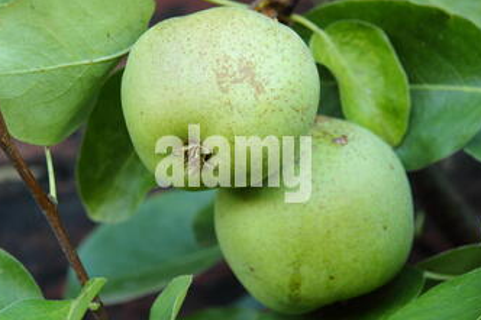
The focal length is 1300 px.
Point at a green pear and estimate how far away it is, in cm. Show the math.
Location: (322, 225)
Endpoints: (239, 280), (403, 170)
Size in the image = √((403 - 239)² + (280 - 170)²) = 197 px
True size ≈ 6.2 cm
Depth = focal length · true size / size in the image = 1300 · 6.2 / 197 = 40.9 cm
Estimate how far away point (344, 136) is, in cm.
42.1
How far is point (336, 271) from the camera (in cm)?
40.9
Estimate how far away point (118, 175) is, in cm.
45.8
